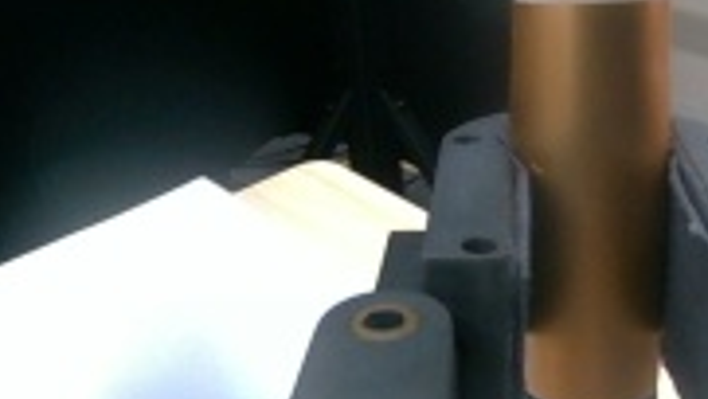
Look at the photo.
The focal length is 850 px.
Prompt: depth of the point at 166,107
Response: I'd estimate 152.6 centimetres.

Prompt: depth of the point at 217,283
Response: I'd estimate 54.5 centimetres.

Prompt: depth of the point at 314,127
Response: I'd estimate 173.7 centimetres.

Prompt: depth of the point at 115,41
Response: I'd estimate 142.6 centimetres.

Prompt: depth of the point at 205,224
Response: I'd estimate 60.6 centimetres.

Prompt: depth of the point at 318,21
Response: I'd estimate 165.4 centimetres.

